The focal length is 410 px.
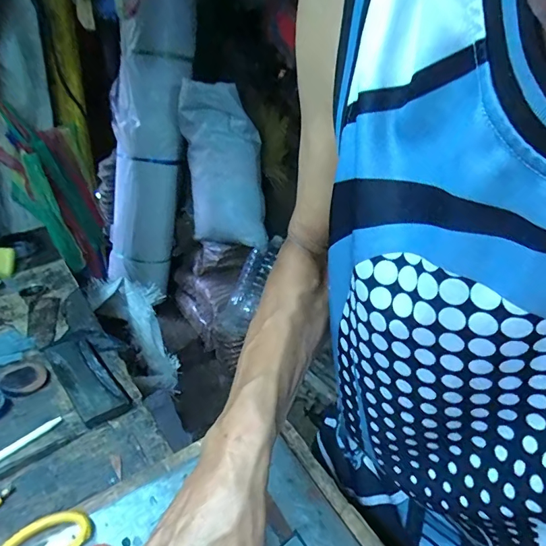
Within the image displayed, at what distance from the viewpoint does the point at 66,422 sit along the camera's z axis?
1.557ft

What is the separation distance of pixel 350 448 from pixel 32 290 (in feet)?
1.932

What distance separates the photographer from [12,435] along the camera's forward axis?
0.454m

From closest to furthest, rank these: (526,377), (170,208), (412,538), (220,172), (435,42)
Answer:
(435,42) < (526,377) < (412,538) < (220,172) < (170,208)

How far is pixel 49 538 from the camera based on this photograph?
344 millimetres

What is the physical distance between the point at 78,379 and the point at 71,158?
23.74 inches

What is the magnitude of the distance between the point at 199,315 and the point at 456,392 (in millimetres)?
1781

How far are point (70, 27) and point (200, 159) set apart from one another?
0.810 meters

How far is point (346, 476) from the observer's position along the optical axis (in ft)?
1.657

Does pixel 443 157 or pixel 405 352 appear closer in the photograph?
pixel 443 157

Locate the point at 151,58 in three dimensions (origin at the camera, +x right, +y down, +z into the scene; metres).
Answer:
(-0.495, -0.873, 1.687)

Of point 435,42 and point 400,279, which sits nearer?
point 435,42

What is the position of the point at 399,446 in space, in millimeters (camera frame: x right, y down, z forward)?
(94, 129, 309)

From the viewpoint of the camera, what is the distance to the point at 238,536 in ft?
0.838

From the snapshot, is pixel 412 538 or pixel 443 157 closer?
pixel 443 157

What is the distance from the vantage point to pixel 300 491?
14.95 inches

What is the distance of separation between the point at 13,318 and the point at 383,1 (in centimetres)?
69.8

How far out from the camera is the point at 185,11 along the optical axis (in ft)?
5.751

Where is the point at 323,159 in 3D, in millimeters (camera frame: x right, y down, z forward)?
(39, -88, 322)

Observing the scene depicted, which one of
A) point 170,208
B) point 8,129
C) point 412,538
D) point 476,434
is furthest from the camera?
point 170,208

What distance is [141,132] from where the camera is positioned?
1.779 metres

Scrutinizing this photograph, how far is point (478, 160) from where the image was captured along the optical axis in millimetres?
184

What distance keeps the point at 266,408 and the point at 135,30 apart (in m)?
1.860
